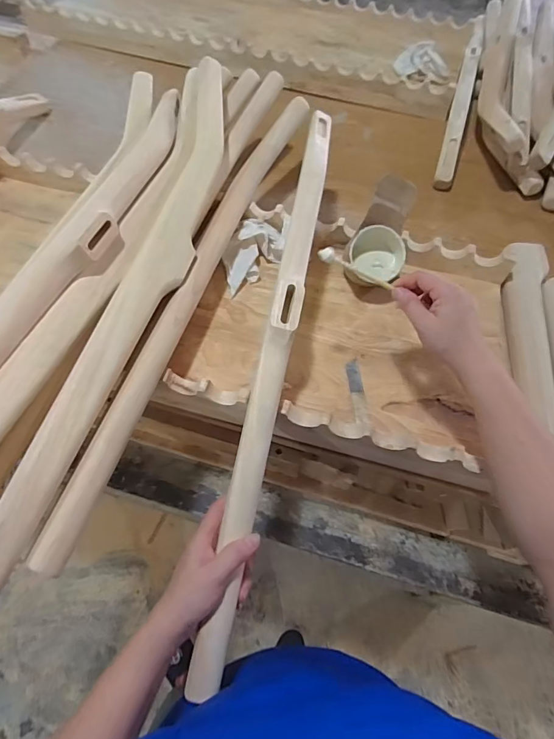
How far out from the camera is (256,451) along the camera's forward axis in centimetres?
44.7

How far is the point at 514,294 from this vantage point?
2.081 feet

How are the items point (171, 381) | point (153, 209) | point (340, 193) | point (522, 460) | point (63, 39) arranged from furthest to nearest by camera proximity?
point (63, 39)
point (340, 193)
point (153, 209)
point (171, 381)
point (522, 460)

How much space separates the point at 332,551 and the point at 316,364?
0.288 m

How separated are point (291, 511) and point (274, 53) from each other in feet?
3.147

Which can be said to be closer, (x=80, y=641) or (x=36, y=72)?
(x=36, y=72)

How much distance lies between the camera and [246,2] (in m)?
1.119

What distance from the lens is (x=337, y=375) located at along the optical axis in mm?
566

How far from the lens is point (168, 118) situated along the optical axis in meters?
0.632

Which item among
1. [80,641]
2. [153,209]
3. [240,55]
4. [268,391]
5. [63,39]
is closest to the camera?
[268,391]

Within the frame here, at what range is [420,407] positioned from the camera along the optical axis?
0.539 meters

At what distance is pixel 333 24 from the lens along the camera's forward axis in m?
1.065

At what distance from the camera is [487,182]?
0.811 m

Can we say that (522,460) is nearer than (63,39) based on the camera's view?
Yes

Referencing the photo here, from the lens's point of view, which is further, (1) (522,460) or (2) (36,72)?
(2) (36,72)

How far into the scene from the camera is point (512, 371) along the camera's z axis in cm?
58.6

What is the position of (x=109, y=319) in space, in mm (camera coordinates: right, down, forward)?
(-186, -55, 468)

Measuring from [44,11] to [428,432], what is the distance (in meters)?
1.334

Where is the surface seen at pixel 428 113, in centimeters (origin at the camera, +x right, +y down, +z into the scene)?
(32.9, -55.4, 91.0)

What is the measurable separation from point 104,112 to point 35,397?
2.472ft

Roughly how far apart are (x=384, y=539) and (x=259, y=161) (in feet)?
2.036

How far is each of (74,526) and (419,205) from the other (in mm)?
738

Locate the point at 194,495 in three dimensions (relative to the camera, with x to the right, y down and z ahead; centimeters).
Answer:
(-13.2, 20.3, 67.4)
